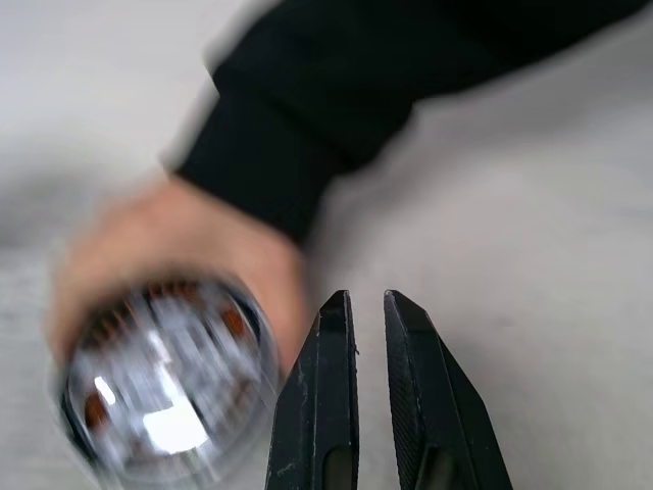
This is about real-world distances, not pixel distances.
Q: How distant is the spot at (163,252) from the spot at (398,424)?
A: About 10.1 cm.
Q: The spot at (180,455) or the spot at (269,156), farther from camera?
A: Farther: the spot at (269,156)
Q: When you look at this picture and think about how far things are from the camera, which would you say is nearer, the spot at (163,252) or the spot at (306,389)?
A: It's the spot at (306,389).
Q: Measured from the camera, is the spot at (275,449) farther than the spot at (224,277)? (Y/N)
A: N.
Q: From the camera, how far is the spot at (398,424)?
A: Roughly 7.9 cm from the viewpoint.
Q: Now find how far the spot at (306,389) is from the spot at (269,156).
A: ~10.5 cm
